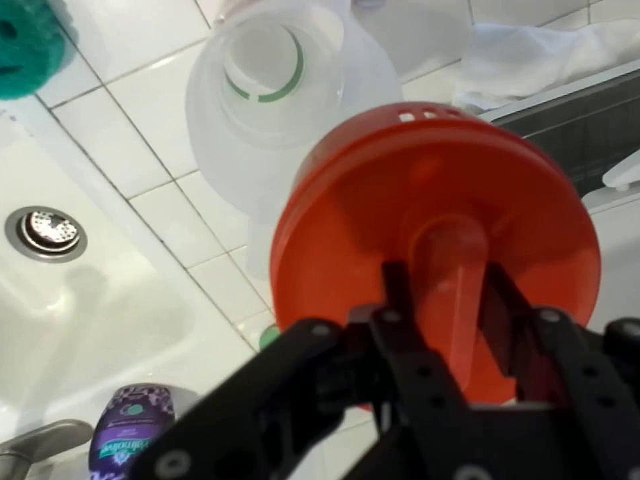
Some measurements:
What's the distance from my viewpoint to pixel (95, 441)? 67.1 cm
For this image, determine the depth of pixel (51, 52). 41.1 cm
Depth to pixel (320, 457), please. 64.2 cm
